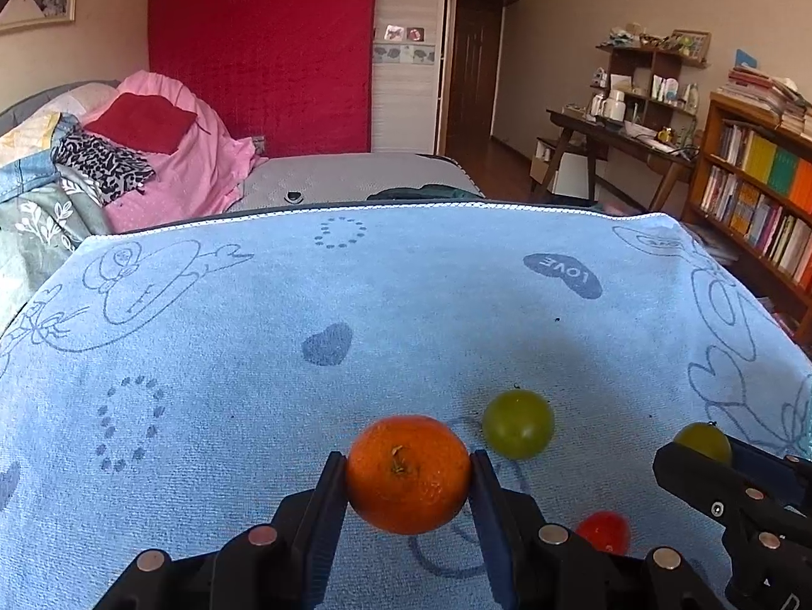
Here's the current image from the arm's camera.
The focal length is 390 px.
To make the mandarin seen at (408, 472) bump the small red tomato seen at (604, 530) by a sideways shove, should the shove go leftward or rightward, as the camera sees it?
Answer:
rightward
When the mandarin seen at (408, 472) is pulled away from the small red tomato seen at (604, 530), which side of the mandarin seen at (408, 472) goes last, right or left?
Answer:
right
